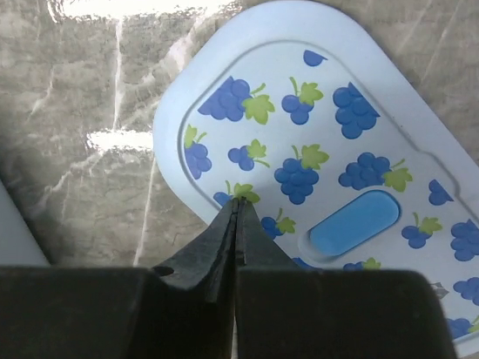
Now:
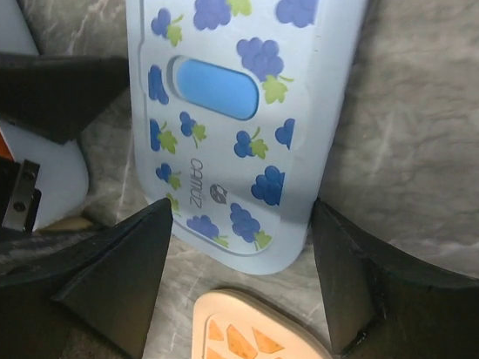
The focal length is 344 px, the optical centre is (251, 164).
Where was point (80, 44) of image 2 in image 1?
[58, 197]
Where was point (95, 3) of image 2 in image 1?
[81, 161]
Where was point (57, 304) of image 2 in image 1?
on the gripper
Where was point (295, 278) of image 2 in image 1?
out of view
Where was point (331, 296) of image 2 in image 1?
on the gripper
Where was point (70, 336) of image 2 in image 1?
on the gripper
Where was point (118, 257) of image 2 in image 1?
on the gripper
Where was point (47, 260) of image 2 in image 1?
on the gripper
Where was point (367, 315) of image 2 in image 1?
on the gripper
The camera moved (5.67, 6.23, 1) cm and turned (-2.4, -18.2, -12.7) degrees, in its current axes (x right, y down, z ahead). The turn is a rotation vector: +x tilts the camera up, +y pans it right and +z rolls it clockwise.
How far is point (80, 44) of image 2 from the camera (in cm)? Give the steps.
Same point in image 1: (58, 197)
Lens distortion: small
With the camera's turn undone = (58, 197) rotated by (2.4, 18.2, 12.7) degrees = (182, 153)
Parallax in y = 153 - 44 = 109 px
Pixels from centre = 153 - 164 = -11 px
Depth = (focal length · move down - pixels from centre · move ahead) / parallax = (344 · 6.23 - (-11) · 1) / 109 = (2143.12 - (-11)) / 109 = 2154.12 / 109 = 19.8 cm
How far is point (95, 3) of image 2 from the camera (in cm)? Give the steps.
Same point in image 1: (81, 161)
Lens distortion: small
With the camera's turn undone = (81, 161) rotated by (2.4, 18.2, 12.7) degrees = (207, 125)
Parallax in y = 125 - 3 = 122 px
Pixels from centre = 125 - 164 = -39 px
Depth = (focal length · move down - pixels from centre · move ahead) / parallax = (344 · 6.23 - (-39) · 1) / 122 = (2143.12 - (-39)) / 122 = 2182.12 / 122 = 17.9 cm
